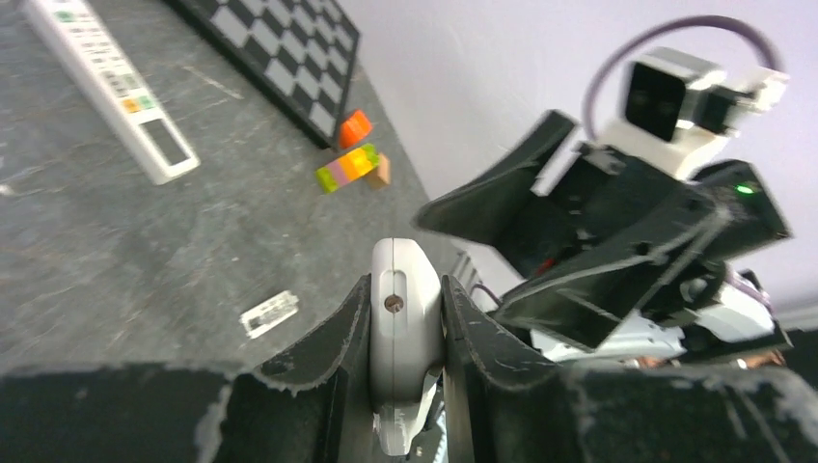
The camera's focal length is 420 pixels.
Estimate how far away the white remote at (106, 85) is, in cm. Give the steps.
True size ≈ 4.0 cm
Opposite edges: (89, 99), (132, 66)
Size in pixels = √((132 - 89)² + (99 - 66)²) = 54 px
Depth = focal length · true size / size in pixels = 420 · 4.0 / 54 = 31.1 cm
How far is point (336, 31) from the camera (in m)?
0.653
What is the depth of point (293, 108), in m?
0.490
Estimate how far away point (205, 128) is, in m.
0.394
